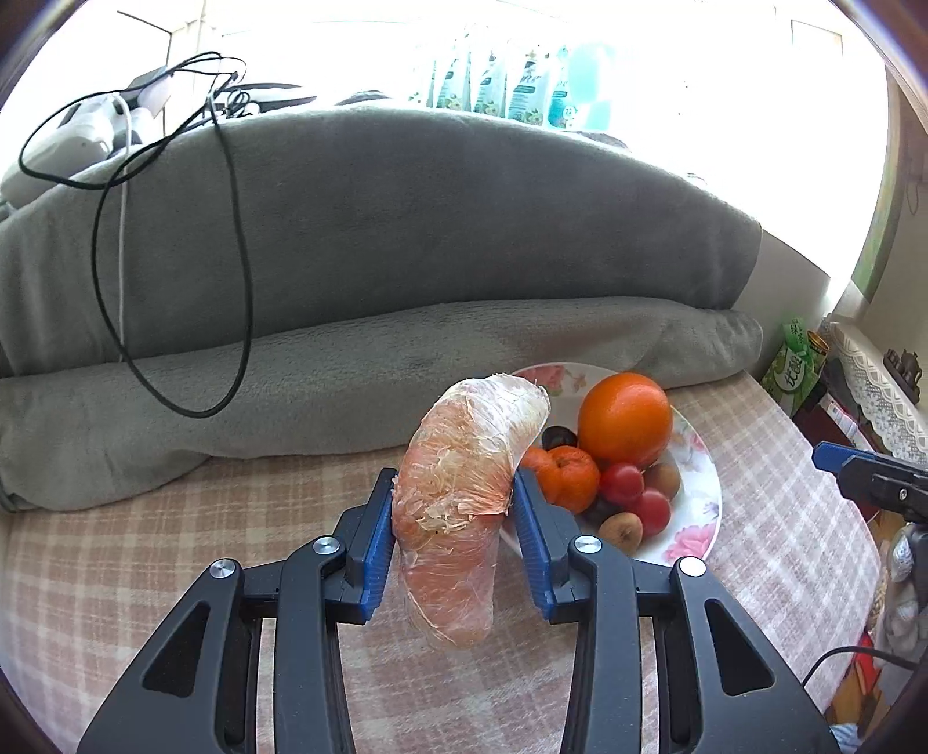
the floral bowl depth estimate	0.17 metres
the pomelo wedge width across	0.03 metres
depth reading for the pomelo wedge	0.10 metres
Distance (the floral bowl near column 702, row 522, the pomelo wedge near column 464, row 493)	0.18 metres
